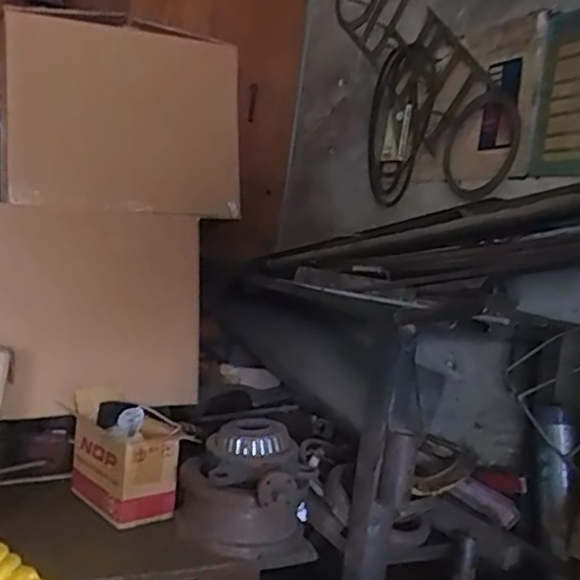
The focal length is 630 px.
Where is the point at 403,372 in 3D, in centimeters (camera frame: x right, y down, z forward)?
(17.9, 13.0, 99.6)

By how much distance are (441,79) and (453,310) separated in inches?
26.17

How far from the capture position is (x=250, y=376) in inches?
72.03

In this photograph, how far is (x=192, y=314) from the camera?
1385 mm

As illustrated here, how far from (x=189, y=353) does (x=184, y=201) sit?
34.1cm

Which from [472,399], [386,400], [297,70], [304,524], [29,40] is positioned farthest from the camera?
[297,70]

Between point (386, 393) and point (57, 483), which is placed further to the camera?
point (57, 483)

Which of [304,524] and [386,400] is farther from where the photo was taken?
[304,524]

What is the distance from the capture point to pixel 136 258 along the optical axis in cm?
139.8

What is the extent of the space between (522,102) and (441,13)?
0.368m

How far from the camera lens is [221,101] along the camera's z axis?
4.605 ft

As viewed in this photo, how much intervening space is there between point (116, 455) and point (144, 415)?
139 mm

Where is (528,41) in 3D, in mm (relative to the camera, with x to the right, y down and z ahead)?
(453, -471, 1186)

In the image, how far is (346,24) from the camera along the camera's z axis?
1.804 m

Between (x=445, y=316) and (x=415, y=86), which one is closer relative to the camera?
(x=445, y=316)

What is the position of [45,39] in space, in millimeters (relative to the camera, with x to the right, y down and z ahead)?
(-516, -530, 1314)

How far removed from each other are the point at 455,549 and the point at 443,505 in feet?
0.247

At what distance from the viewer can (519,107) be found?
1.289m

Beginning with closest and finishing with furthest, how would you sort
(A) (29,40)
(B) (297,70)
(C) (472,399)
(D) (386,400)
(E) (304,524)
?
(D) (386,400) → (E) (304,524) → (A) (29,40) → (C) (472,399) → (B) (297,70)

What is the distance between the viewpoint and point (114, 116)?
1.375 metres

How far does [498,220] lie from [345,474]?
1.805 feet

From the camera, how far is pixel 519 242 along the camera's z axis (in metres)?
0.947

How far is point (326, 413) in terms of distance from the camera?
1.508m
